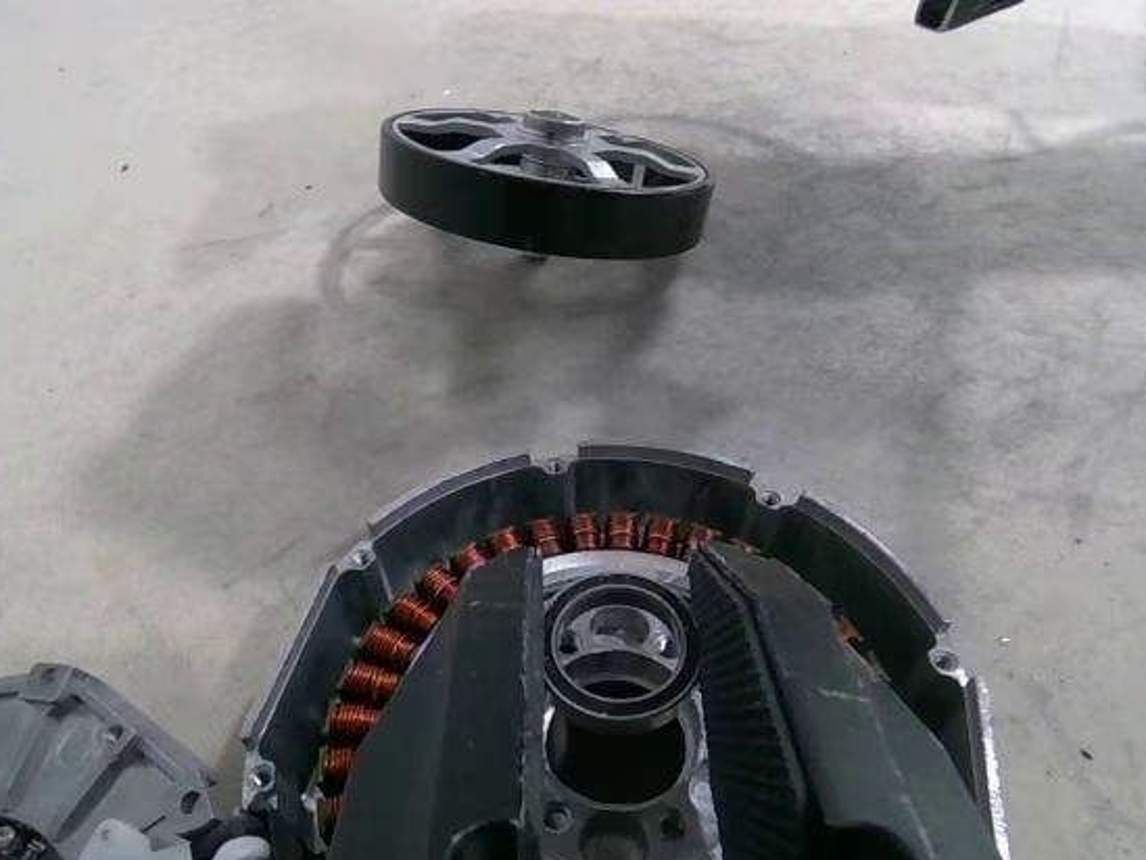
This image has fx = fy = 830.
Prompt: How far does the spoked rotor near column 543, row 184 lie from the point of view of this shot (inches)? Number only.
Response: 6.8

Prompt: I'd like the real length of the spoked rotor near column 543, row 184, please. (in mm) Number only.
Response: 77

